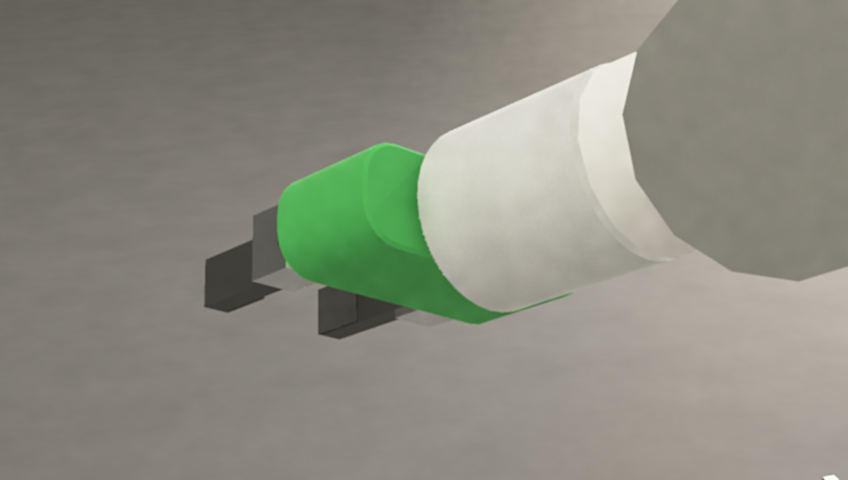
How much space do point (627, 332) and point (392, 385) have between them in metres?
0.205

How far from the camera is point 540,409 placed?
1.166 meters

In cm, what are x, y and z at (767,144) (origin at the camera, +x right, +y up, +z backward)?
(9.9, 2.8, -47.2)

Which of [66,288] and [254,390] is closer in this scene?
[254,390]

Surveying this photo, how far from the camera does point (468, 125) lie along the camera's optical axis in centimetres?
59.2

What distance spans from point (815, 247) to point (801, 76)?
0.050 m

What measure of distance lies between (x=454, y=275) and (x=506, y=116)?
0.060 meters

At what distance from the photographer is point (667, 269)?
1.435 m

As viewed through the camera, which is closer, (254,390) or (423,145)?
(254,390)

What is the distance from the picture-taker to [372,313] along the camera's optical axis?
68.6 centimetres

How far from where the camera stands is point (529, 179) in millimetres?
548

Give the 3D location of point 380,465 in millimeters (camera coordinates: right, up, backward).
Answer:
(-29, -150, -1091)

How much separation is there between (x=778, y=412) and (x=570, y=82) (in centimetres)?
64.7

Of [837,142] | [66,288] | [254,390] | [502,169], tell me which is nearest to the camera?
[837,142]

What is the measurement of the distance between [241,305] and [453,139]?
0.132 metres

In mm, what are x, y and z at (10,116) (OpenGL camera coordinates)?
(-524, 156, -2070)

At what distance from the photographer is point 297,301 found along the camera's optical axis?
1394mm

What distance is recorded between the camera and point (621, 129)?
1.711ft

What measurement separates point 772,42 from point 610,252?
0.109 m

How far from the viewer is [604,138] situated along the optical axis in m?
0.526

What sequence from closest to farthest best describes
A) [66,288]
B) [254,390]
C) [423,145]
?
1. [254,390]
2. [66,288]
3. [423,145]

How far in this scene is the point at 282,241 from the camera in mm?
602
